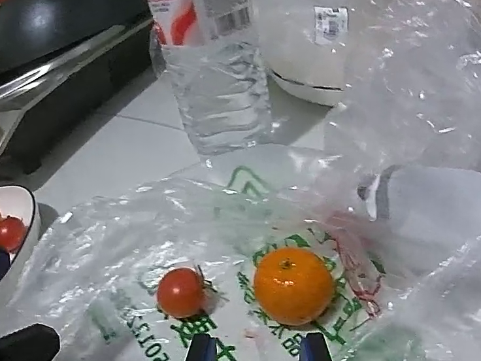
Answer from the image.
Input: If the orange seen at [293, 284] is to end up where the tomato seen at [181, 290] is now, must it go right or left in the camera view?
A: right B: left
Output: B
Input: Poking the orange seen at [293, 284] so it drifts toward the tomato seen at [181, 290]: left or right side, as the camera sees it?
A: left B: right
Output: B
